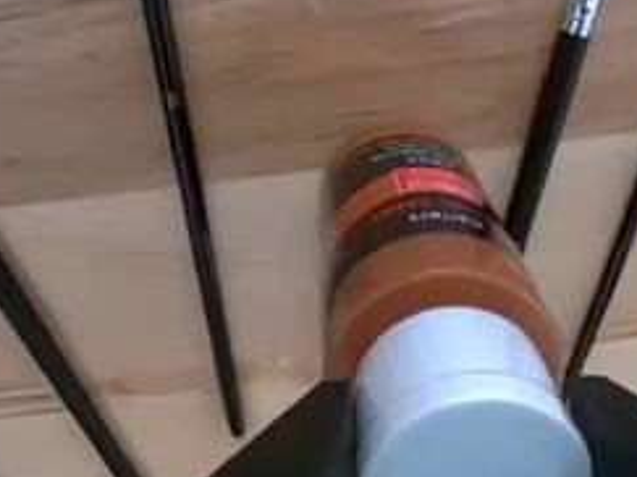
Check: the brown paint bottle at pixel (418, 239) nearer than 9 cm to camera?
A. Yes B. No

B. No

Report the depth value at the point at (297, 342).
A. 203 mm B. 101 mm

A. 203 mm

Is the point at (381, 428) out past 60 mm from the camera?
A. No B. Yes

B. Yes

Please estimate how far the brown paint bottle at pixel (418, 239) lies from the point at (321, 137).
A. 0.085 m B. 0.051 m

B. 0.051 m

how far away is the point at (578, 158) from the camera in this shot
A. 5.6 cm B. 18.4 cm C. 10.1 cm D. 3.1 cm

B. 18.4 cm

